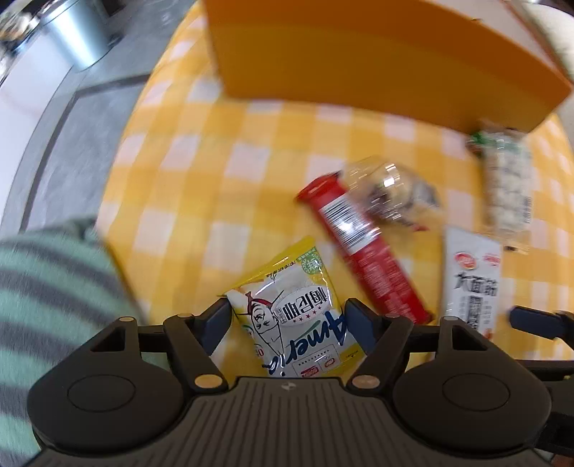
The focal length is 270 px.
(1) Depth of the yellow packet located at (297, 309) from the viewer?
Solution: 14.0cm
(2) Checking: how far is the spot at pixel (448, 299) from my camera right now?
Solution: 15.9cm
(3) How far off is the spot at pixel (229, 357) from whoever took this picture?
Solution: 15.3cm
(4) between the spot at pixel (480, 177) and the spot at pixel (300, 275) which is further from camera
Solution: the spot at pixel (480, 177)
